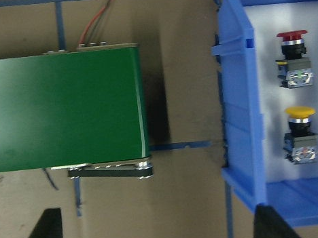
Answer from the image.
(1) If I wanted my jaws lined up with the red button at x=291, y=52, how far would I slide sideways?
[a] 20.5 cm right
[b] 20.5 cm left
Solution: [a]
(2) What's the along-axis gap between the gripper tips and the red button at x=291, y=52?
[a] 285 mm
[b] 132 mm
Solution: [a]
